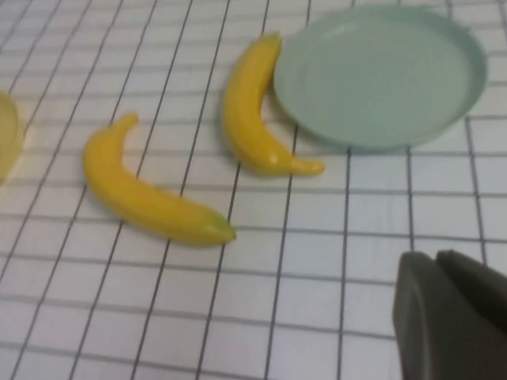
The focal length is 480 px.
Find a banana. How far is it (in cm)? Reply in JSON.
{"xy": [146, 206], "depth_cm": 39.9}
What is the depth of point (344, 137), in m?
0.413
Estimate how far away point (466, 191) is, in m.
0.379
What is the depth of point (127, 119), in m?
0.494
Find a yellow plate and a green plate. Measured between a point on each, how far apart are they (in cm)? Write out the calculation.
Yellow plate: at (11, 128), depth ≈ 53.2 cm
Green plate: at (377, 77), depth ≈ 46.0 cm
Gap in the image plane ≈ 38.5 cm
Depth gap = 53.2 - 46.0 = 7.2 cm
Total distance = sqrt(gap in the image plane^2 + depth gap^2) = sqrt(38.5^2 + 7.2^2) = 39.2 cm
